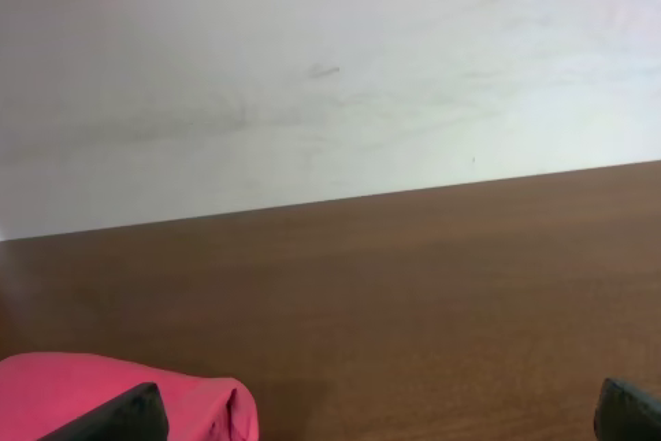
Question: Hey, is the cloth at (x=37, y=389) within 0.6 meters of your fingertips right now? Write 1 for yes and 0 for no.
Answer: 1

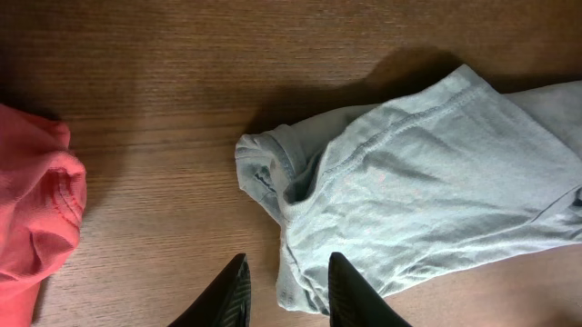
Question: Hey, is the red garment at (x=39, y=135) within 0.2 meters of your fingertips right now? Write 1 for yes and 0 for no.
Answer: 1

